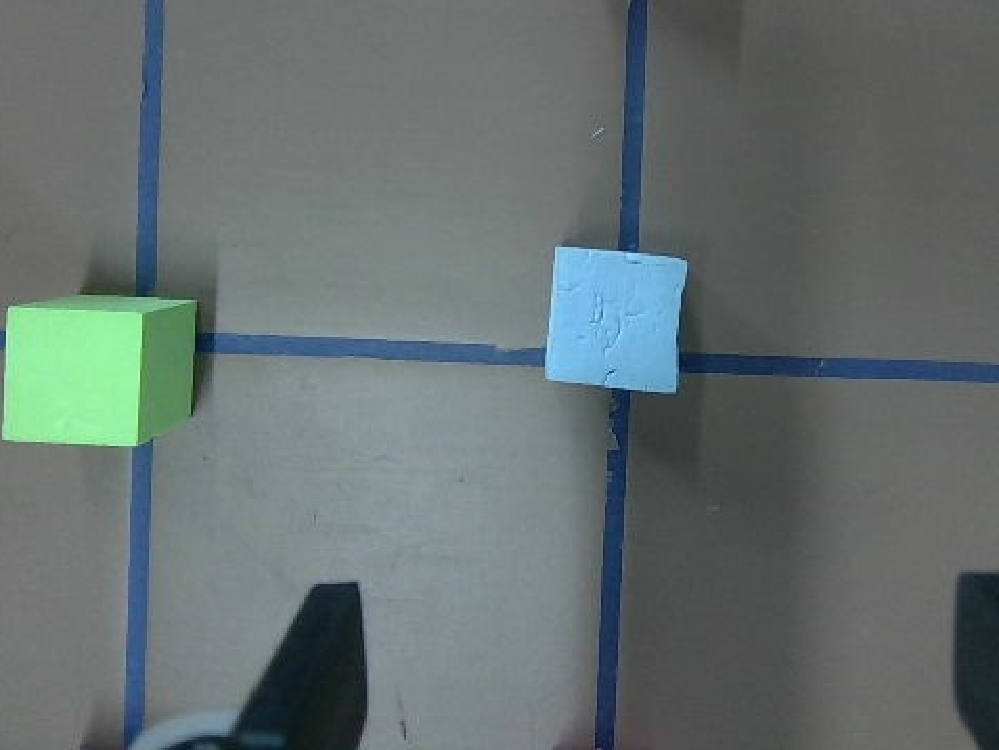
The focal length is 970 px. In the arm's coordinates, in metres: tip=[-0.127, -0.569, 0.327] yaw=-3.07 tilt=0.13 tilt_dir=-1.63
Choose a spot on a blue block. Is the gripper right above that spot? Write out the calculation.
Blue block: pixel (616, 300)
Where the gripper would land: (601, 392)
Error right in the image ≈ 0.007 m
Error up in the image ≈ 0.040 m
Image right, in the arm's axes = (cos(yaw), sin(yaw)) = (cos(-3.07), sin(-3.07)) = (-0.997, -0.072)
Image up, in the arm's axes = (-sin(yaw), cos(yaw)) = (0.072, -0.997)
Move = error right × image right + error up × image up = 0.007 × (-0.997, -0.072) + 0.040 × (0.072, -0.997) = (-0.004, -0.040) m
New position = tip + move = (-0.127, -0.569) + (-0.004, -0.040) = (-0.131, -0.609) m
Length of the move = √((-0.004)² + (-0.040)²) = 0.040 m
Lined up (within 0.02 m)? 0.040 ≥ 0.02, so no
